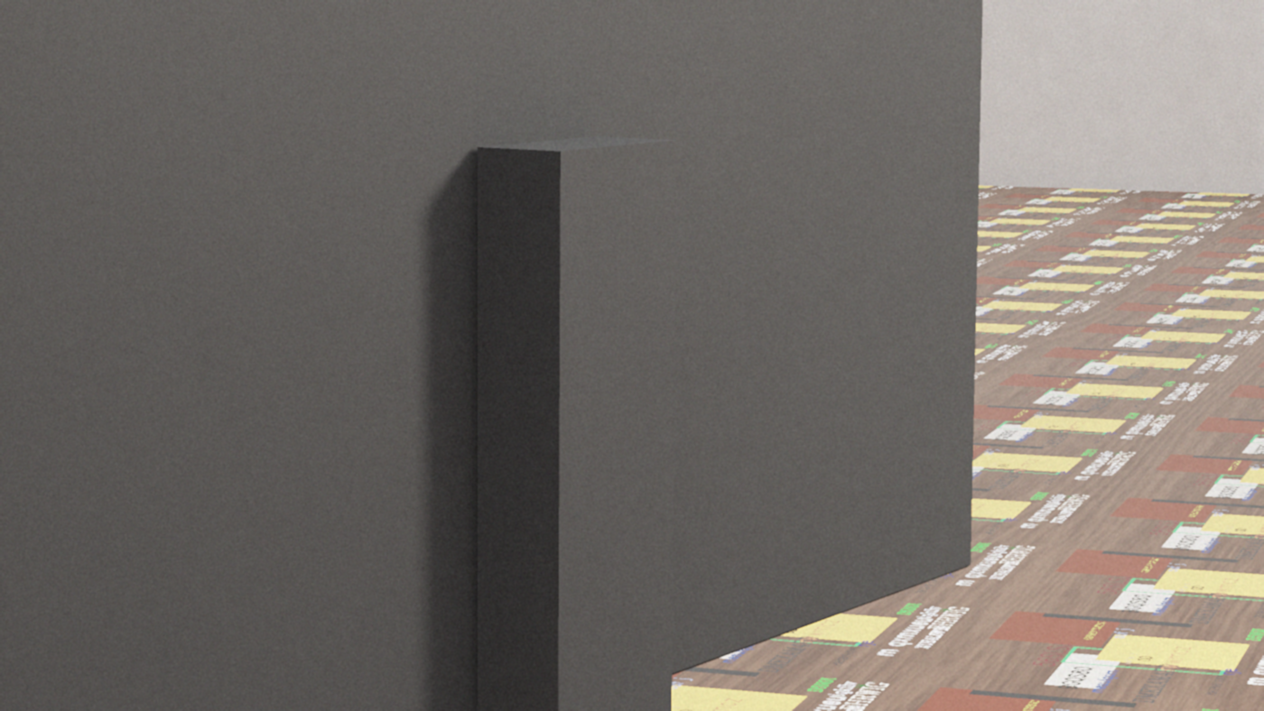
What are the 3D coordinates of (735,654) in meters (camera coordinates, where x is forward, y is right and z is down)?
(1.481, 0.048, 0.140)

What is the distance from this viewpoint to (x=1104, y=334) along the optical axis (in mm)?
2691

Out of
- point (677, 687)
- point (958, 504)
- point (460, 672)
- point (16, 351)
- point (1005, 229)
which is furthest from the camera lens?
point (1005, 229)

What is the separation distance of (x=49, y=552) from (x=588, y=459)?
17.2 cm

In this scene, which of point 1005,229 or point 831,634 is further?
point 1005,229

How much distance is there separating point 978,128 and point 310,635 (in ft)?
1.213

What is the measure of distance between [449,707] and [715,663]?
0.662 m

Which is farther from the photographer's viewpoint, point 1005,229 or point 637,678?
point 1005,229

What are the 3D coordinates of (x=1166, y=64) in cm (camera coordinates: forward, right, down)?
(420.0, 70.8, -38.6)

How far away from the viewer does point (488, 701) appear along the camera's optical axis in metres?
0.814

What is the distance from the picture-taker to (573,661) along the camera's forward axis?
2.648ft

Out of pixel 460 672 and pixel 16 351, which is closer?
pixel 16 351

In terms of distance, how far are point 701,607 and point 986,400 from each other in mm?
1412

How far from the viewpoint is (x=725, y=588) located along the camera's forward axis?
0.923 metres

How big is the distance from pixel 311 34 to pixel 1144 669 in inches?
32.01

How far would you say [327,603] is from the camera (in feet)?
2.497

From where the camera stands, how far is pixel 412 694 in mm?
794

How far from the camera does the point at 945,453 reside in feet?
3.406

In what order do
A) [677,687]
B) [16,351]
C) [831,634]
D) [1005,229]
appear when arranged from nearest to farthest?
[16,351] → [677,687] → [831,634] → [1005,229]

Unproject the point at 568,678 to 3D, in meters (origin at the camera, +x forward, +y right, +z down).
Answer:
(0.805, -0.016, 0.082)

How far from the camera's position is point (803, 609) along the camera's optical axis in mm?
964

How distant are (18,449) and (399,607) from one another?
0.146 meters

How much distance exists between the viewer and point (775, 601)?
948 millimetres
